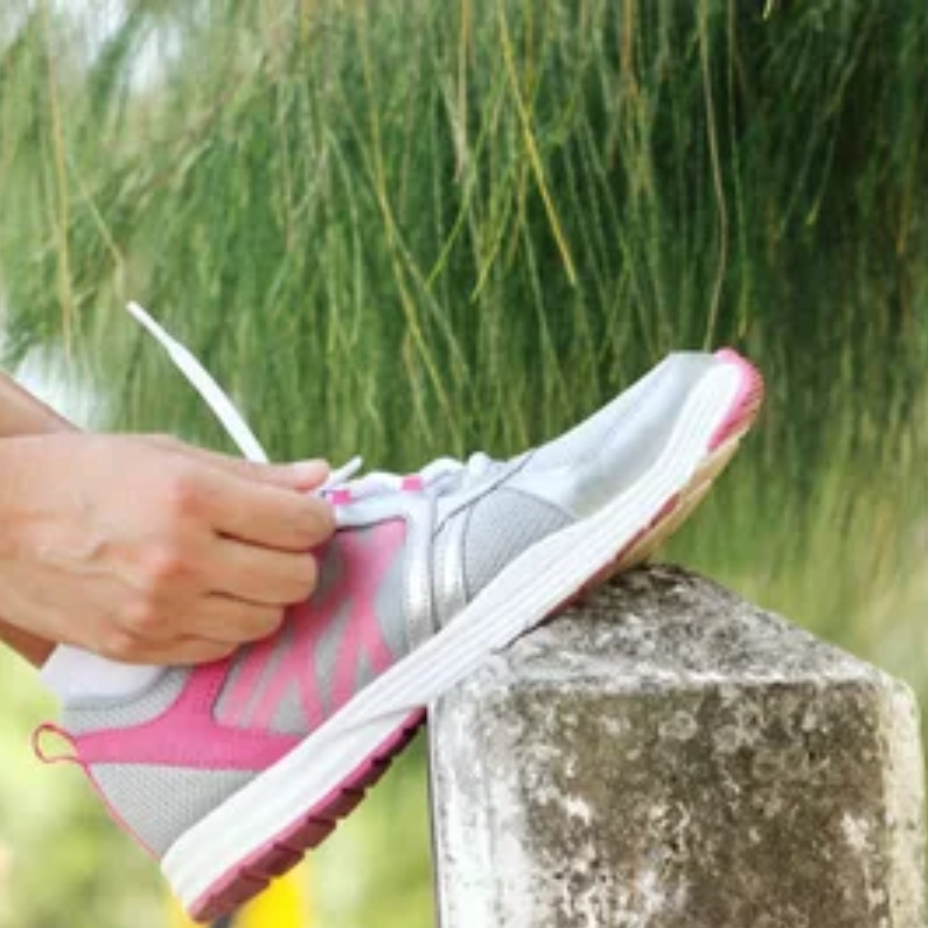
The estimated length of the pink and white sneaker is 0.3 m.
